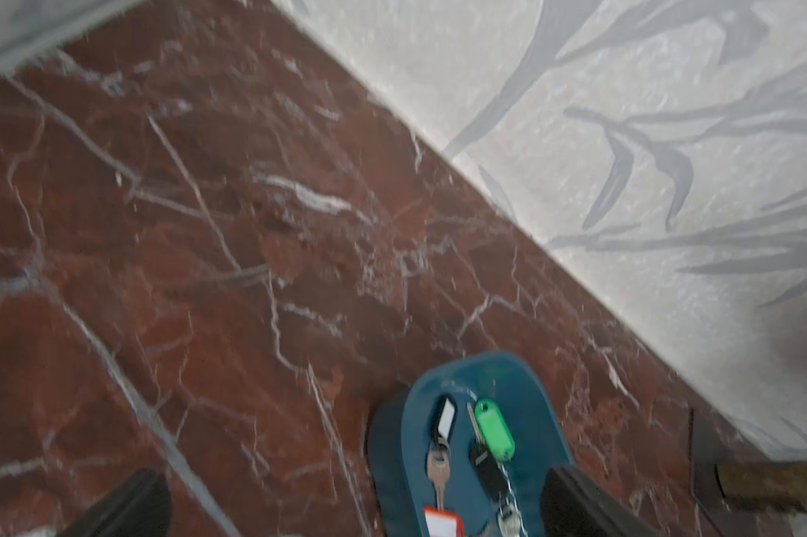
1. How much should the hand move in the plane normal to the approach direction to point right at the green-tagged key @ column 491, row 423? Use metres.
Right: 0.127 metres; down: 0.199 metres
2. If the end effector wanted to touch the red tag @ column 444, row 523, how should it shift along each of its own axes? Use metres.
Right: 0.071 metres; down: 0.221 metres; forward: 0.128 metres
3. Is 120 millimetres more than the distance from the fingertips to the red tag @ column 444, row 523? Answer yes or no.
No
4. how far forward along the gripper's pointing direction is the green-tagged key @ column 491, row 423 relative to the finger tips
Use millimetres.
Around 201 millimetres
